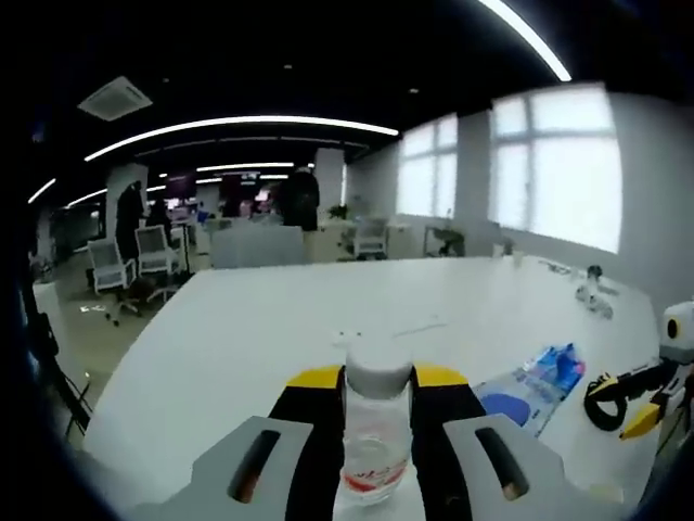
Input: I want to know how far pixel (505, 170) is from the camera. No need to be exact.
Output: 226 centimeters.
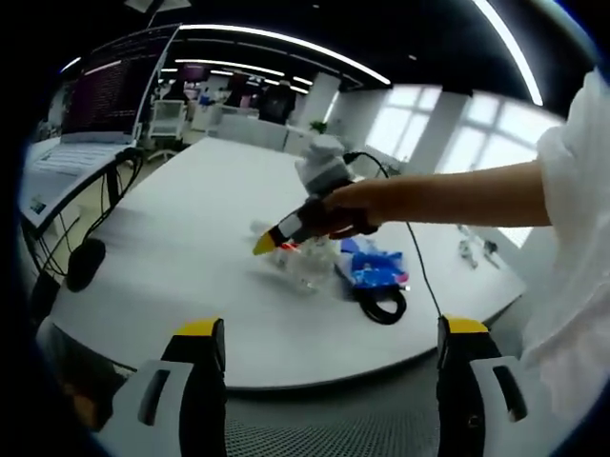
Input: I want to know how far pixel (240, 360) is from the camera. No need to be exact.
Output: 19 centimeters.
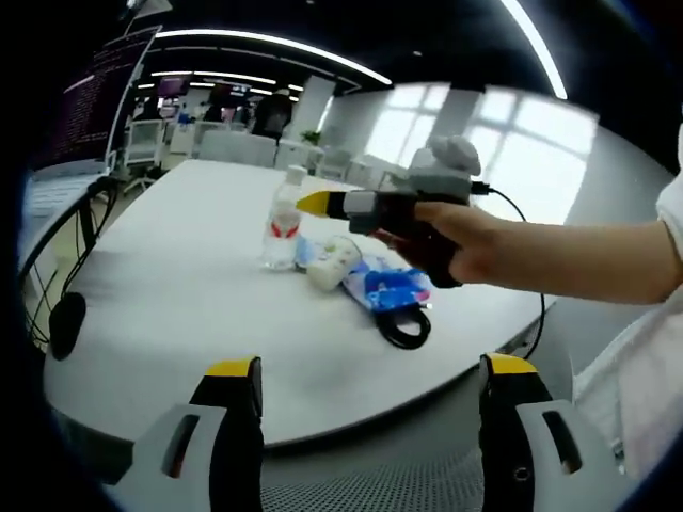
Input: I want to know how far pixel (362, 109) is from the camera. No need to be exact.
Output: 455 centimeters.
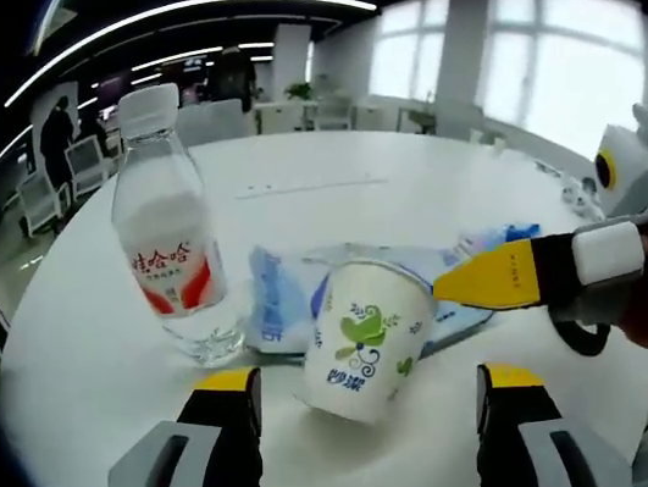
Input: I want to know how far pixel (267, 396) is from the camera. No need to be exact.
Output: 15 centimeters.
